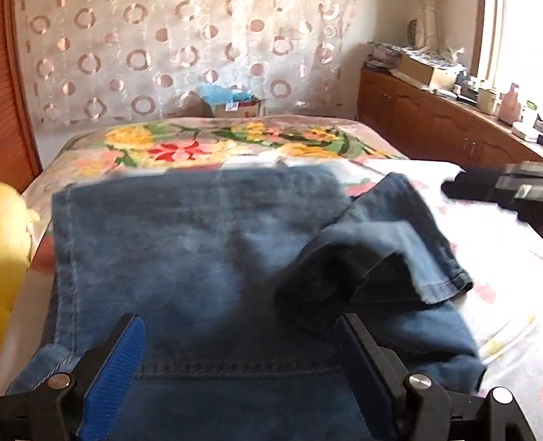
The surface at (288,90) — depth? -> 207.3 cm
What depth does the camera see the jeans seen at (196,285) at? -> 21.1 cm
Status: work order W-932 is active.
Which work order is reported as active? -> W-932
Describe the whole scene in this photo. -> A dark blue denim garment lies partly folded on a surface covered with a floral cloth, with gripper fingers in the foreground. Behind it is a pale curtain with a circle pattern. A brown wooden cabinet with assorted items on top stands at the right.
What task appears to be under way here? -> A gripper seems to be folding or handling a piece of clothing.
